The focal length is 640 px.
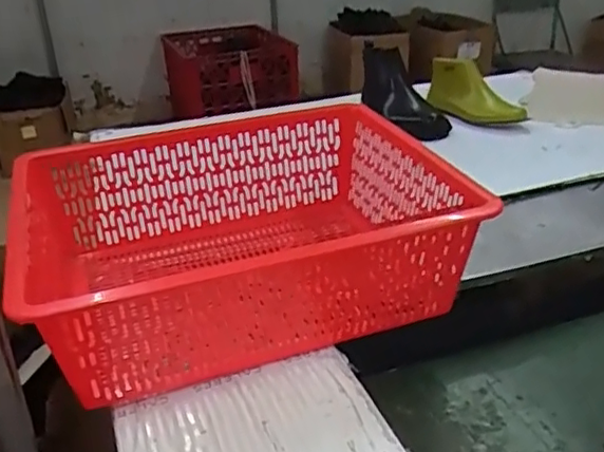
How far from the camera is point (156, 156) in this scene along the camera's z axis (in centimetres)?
84.8

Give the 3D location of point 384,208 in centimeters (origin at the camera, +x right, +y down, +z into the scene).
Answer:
(11.0, -2.3, 85.0)

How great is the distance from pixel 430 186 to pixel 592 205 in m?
0.368

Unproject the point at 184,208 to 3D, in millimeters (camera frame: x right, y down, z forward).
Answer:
(-164, -24, 890)

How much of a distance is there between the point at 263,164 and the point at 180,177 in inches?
4.73

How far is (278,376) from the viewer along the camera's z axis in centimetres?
64.7

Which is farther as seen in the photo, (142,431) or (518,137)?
(518,137)

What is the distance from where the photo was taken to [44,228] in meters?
0.862

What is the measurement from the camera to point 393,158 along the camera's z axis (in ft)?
2.705

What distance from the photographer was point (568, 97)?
138.8cm

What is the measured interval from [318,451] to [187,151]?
457 millimetres

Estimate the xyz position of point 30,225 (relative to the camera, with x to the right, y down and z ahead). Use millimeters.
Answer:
(-364, -1, 856)

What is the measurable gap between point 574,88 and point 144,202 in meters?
1.030

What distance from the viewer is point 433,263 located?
0.651 metres

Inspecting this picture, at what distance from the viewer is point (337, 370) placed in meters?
0.645

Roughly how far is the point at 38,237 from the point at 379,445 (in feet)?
1.812

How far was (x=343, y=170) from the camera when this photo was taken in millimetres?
949

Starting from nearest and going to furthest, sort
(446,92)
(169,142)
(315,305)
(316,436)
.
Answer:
1. (316,436)
2. (315,305)
3. (169,142)
4. (446,92)

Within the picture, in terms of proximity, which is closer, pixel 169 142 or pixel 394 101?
pixel 169 142

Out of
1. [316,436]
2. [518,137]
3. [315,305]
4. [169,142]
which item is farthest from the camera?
[518,137]

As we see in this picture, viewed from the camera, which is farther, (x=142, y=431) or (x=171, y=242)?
(x=171, y=242)

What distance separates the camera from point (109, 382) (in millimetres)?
594

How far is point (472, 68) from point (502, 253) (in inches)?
21.34
